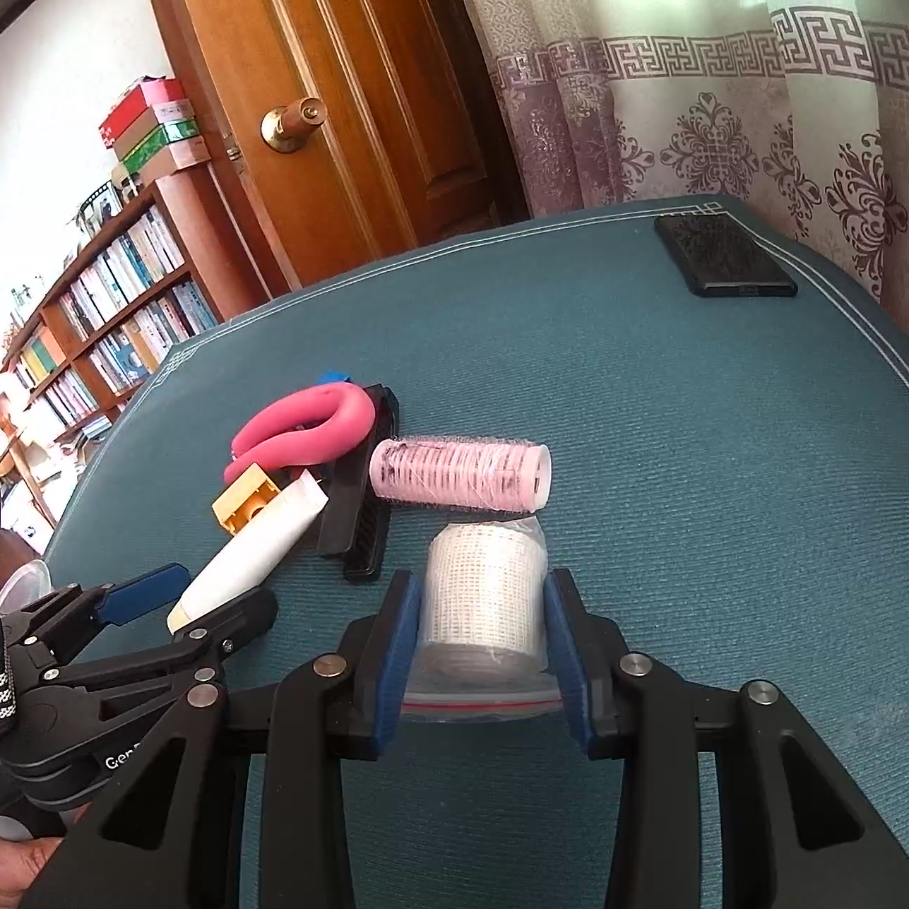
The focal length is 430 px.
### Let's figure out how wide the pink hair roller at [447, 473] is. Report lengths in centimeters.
Somewhere near 2.5 cm.

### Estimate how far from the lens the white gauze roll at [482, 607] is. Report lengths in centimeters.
Estimated at 10.4 cm.

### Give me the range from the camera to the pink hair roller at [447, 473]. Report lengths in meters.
That's 0.161 m.

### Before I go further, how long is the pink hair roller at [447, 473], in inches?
2.8 in.

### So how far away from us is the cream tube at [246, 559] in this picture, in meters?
The camera is 0.158 m from the cream tube at [246, 559].

